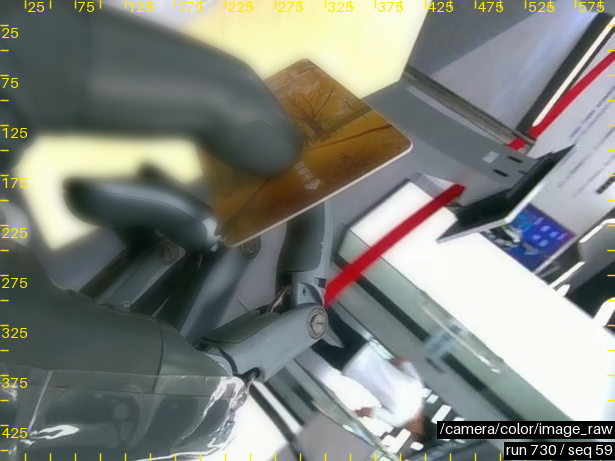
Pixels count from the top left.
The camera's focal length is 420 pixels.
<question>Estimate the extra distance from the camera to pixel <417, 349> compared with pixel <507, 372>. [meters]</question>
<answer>0.76</answer>
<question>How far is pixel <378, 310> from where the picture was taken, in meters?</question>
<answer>4.04</answer>
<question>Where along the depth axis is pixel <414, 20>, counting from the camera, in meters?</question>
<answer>0.64</answer>
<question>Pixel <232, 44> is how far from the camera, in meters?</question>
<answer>0.41</answer>
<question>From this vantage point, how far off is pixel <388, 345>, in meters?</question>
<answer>4.25</answer>
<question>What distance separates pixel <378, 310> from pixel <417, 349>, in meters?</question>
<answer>0.51</answer>
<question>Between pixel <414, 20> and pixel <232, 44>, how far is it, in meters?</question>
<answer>0.35</answer>
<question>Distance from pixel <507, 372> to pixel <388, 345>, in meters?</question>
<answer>1.28</answer>
